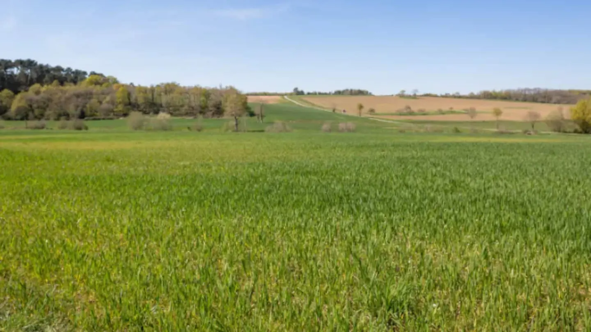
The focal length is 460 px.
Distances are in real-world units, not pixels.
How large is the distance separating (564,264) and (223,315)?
12.9ft

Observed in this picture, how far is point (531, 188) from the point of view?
12.3 m

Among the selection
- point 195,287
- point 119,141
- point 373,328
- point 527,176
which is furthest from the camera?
point 119,141

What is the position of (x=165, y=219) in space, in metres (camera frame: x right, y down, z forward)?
(-2.36, 0.98, 8.32)

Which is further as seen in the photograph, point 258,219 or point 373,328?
point 258,219

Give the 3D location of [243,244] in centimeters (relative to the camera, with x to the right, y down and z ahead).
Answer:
(-75, 113, 657)

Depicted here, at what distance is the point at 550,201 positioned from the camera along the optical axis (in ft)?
33.2

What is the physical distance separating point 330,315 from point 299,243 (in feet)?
7.87

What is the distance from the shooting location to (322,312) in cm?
436

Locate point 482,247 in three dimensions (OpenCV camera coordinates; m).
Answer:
(2.51, 1.10, 6.16)

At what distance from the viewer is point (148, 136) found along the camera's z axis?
65375mm

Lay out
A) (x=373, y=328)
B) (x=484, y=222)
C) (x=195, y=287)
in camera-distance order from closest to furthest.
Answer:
(x=373, y=328) < (x=195, y=287) < (x=484, y=222)

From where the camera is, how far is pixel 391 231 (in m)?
7.15

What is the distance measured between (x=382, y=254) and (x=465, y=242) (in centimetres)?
140

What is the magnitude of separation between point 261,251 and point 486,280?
284 centimetres

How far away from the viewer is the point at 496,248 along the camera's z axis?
6141 mm

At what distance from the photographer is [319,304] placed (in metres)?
4.34

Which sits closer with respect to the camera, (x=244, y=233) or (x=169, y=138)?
(x=244, y=233)

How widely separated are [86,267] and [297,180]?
897cm

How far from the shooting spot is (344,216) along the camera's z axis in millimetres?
8406

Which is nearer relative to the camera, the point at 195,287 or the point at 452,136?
the point at 195,287

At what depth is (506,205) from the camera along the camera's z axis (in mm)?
9562

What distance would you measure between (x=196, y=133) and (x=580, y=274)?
239ft
